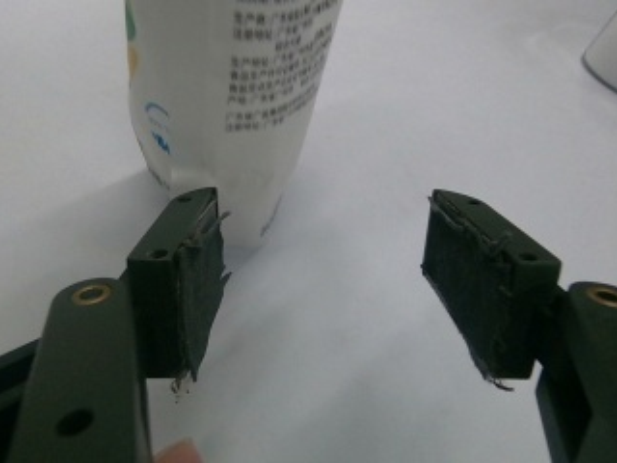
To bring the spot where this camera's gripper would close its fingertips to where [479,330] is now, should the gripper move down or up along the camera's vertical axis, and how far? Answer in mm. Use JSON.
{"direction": "down", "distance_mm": 25}

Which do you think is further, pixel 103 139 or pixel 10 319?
pixel 103 139

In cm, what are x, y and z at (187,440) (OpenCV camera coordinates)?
(-3.1, 5.3, 10.5)

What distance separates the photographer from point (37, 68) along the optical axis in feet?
0.59

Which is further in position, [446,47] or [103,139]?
[446,47]

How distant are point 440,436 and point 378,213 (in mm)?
84

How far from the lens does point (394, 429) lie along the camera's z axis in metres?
0.12

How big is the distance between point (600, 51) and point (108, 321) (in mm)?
371

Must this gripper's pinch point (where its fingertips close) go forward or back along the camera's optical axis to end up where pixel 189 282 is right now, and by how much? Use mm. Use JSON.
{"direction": "back", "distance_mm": 29}

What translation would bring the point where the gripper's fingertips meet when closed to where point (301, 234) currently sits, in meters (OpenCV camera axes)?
(-0.004, 0.006, 0.048)

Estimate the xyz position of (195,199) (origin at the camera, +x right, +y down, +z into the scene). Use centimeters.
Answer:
(-2.8, -0.8, 10.1)

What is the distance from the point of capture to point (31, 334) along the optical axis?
0.11 metres

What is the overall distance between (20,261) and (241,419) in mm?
82

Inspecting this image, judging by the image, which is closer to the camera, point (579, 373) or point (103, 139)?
point (579, 373)

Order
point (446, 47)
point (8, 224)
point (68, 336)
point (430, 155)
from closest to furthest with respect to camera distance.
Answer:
point (68, 336), point (8, 224), point (430, 155), point (446, 47)

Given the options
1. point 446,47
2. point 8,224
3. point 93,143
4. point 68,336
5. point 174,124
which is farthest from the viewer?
point 446,47

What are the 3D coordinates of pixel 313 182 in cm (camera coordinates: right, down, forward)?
(0.2, -2.0, 17.4)

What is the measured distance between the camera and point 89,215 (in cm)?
13.9

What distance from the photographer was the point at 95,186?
14.7 centimetres

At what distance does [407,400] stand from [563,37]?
35.6 centimetres

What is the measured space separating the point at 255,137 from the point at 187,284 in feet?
0.15

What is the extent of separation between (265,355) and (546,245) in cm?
13.4

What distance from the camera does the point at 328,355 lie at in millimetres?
128

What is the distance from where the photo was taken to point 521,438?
4.98 inches

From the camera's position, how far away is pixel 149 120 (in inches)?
4.37

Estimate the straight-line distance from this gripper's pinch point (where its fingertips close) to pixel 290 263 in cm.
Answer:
4.2

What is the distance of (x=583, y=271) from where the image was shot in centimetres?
17.8
